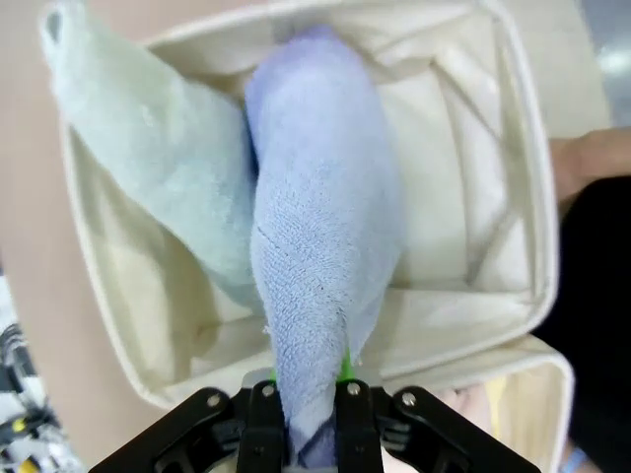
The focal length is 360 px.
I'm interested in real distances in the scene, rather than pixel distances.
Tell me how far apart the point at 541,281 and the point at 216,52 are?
254 millimetres

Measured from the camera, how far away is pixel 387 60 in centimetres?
23.9

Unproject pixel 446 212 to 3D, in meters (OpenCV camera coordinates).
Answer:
(0.113, -0.027, 0.298)

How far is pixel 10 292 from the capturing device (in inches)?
13.27

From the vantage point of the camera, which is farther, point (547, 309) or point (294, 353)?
point (547, 309)

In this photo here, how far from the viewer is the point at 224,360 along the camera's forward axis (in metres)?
0.234

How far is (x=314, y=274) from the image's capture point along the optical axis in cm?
11.6

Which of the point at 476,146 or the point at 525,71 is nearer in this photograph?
the point at 525,71

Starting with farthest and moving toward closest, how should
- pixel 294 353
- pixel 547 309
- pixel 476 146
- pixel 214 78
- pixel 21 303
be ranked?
1. pixel 21 303
2. pixel 476 146
3. pixel 214 78
4. pixel 547 309
5. pixel 294 353

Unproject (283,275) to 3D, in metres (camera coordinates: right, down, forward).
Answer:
(-0.011, 0.010, 0.116)

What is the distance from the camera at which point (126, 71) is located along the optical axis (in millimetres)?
129

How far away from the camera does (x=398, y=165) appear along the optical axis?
29.4 centimetres

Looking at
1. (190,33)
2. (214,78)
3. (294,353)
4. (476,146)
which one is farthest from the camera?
(476,146)

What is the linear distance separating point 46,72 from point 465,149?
0.454m

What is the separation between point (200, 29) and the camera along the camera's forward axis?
164mm

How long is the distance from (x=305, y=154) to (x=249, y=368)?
146 millimetres

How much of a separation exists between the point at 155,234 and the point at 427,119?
23.7 cm

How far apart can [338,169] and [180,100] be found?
0.092 m

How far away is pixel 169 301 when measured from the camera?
237 mm

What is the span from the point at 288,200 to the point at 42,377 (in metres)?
0.467

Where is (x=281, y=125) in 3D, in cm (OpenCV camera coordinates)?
(-1.4, -4.8, 14.0)

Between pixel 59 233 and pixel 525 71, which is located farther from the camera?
pixel 59 233

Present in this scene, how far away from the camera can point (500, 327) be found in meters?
0.204
